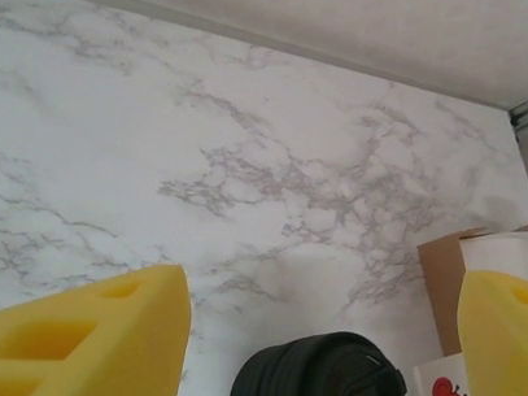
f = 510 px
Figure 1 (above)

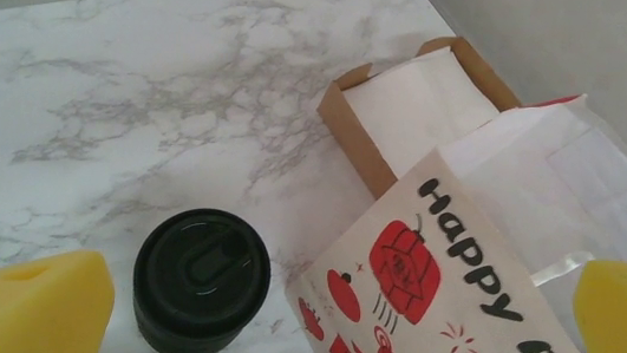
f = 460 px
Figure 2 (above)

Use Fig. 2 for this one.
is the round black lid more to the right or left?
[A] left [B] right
A
